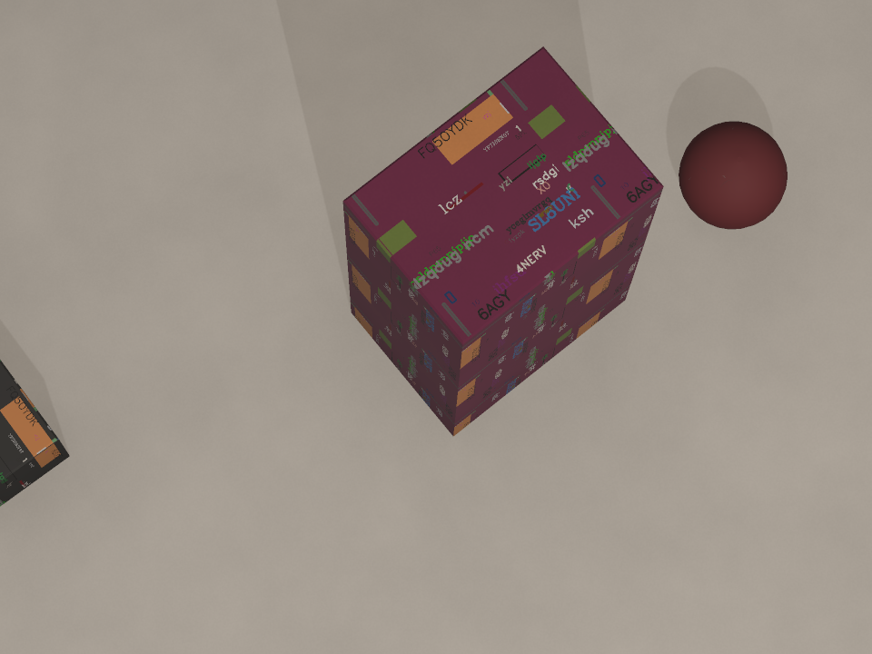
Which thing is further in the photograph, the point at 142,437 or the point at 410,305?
the point at 142,437

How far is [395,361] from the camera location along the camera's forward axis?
3.455ft

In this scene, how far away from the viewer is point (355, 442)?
1.06 meters

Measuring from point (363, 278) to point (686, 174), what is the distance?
0.15 m

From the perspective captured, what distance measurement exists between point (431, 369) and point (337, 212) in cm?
11.2

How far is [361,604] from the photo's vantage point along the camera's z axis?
1041mm

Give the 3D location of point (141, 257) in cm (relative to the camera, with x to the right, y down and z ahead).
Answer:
(-11.8, -2.8, 107.3)

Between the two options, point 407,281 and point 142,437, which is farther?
point 142,437

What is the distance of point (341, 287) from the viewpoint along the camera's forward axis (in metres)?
1.07

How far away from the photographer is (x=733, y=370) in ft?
3.49

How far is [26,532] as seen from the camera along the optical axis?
1.05 meters

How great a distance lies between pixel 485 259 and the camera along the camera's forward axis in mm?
907

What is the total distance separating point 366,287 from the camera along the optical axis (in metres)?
0.99

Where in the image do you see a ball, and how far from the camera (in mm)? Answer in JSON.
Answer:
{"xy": [733, 175], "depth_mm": 1040}

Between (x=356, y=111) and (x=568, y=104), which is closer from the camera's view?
(x=568, y=104)

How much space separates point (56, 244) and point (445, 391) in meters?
0.18

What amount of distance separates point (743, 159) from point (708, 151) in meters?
0.01

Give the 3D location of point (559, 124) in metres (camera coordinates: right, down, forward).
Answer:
(0.042, -0.069, 0.918)
